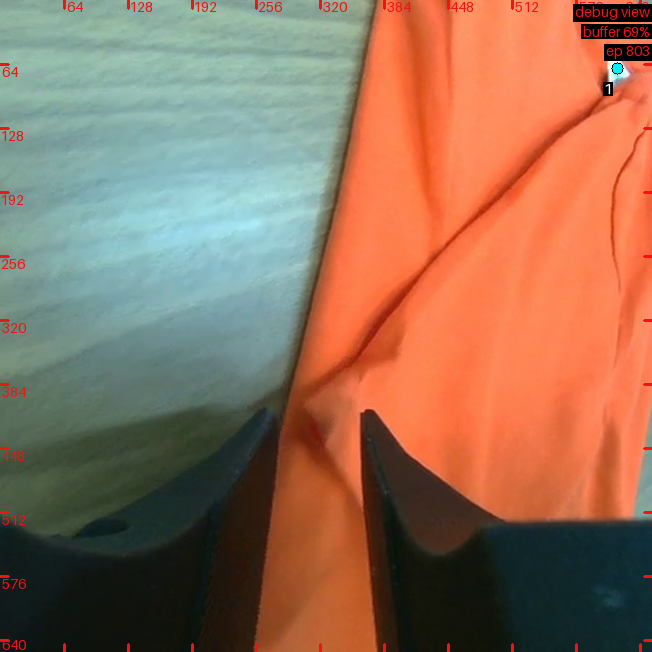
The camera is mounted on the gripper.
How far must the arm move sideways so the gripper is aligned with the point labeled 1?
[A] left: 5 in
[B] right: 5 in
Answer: B
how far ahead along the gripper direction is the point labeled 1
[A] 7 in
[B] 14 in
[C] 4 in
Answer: A
